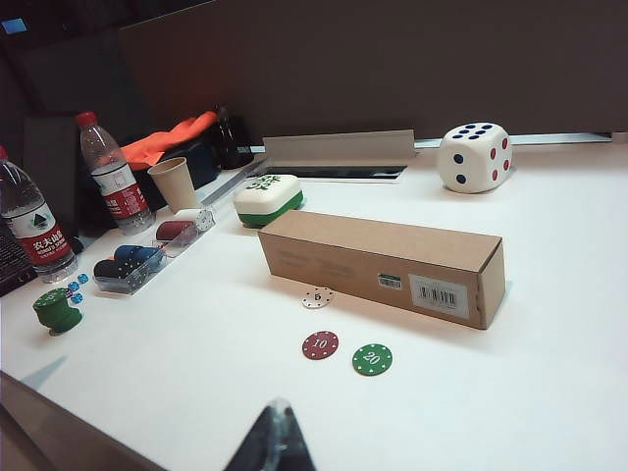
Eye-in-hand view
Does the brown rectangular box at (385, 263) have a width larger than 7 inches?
No

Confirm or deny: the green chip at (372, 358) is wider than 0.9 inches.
Yes

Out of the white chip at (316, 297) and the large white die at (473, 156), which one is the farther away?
The large white die

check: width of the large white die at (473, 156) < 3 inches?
No

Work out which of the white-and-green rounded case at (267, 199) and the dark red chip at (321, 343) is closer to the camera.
The dark red chip

